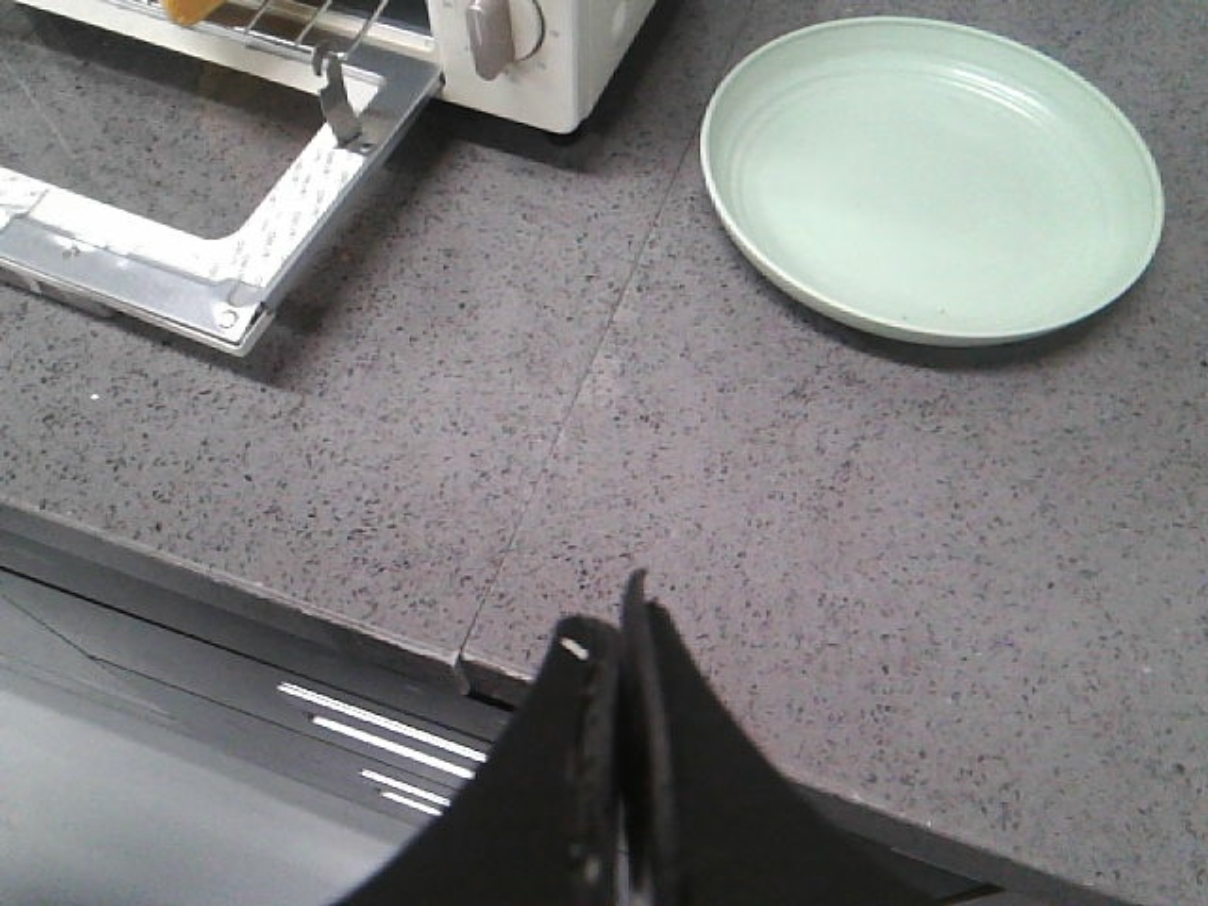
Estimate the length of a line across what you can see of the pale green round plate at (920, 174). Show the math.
Actual size ≈ 19.3 cm
Opposite edges: (704, 121), (1155, 244)
Size in pixels = √((1155 − 704)² + (244 − 121)²) = 467 px
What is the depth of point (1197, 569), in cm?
33.6
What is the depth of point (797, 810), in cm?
7.2
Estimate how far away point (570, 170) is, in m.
0.438
